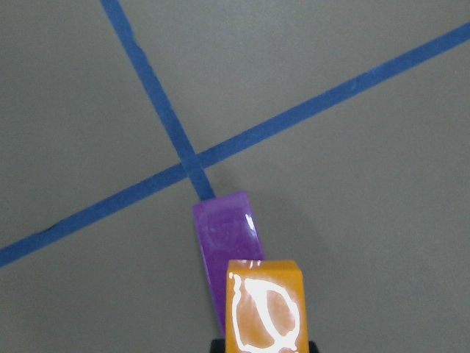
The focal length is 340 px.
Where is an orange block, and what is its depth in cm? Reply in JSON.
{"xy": [266, 316], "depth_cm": 13.1}
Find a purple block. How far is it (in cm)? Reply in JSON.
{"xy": [224, 220], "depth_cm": 18.5}
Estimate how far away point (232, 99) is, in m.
0.207
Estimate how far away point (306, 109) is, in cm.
20.6
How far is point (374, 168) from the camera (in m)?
0.205
